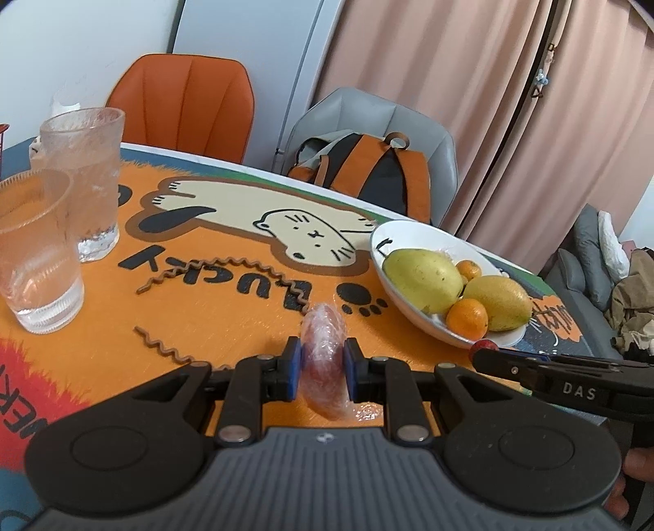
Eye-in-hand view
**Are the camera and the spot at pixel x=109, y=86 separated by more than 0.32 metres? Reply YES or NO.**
YES

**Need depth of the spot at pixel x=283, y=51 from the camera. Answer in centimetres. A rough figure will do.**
approx. 80 centimetres

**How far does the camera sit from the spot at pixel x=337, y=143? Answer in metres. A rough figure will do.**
approx. 0.72 metres

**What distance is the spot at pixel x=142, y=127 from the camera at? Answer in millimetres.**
approx. 738 millimetres

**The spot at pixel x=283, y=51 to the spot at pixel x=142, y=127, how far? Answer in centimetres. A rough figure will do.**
approx. 51 centimetres

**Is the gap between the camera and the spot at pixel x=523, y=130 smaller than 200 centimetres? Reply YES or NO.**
YES

